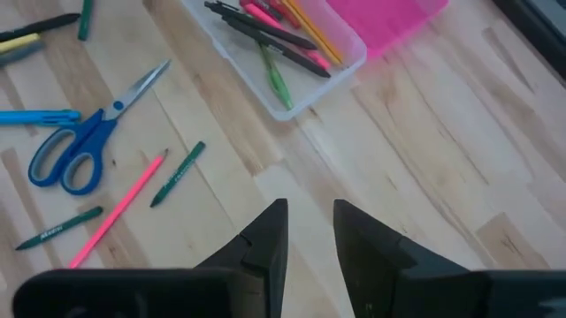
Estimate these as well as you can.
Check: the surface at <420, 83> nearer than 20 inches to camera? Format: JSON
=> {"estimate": true}
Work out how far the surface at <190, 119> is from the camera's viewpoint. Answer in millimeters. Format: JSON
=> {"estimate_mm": 332}
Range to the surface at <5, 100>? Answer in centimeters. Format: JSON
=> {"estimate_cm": 32.7}
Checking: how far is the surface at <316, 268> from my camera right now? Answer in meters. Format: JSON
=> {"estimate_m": 0.303}
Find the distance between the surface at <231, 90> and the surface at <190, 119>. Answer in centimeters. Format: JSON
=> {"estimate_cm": 5.9}
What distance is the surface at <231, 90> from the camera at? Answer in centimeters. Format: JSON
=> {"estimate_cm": 34.2}
